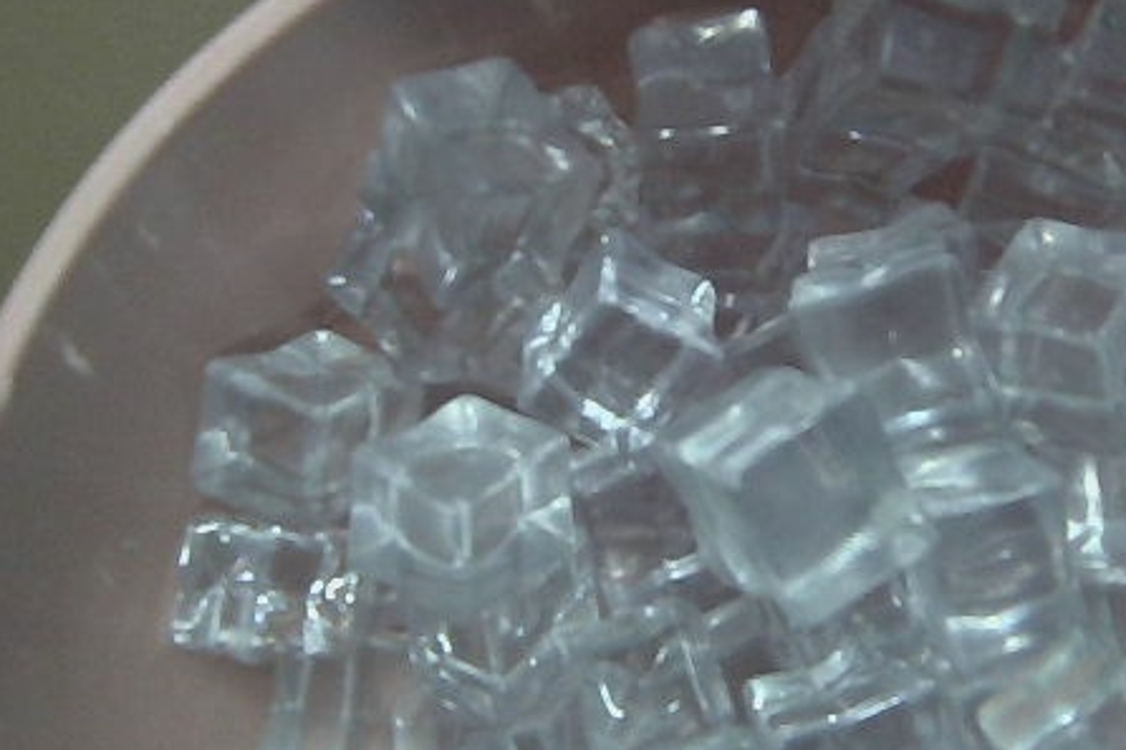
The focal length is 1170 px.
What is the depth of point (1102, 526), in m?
0.161
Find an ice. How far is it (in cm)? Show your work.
Pixel: (289, 410)
Edges: (249, 516), (339, 335)
Size in pixels = sqrt((339 - 249)^2 + (516 - 335)^2) = 202 px
True size ≈ 2.8 cm
Depth = focal length * true size / size in pixels = 1170 * 2.8 / 202 = 16.2 cm
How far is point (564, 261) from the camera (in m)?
0.159
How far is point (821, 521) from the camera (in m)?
0.133
